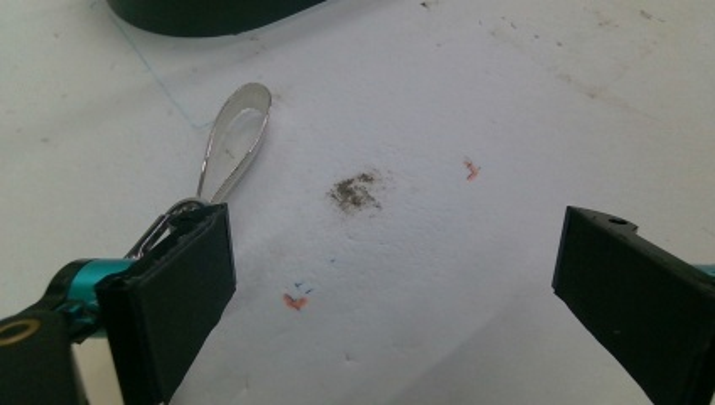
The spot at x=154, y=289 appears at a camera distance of 6.4 cm.
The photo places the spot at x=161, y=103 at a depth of 19.5 cm.
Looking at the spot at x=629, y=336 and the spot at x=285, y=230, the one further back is the spot at x=285, y=230.
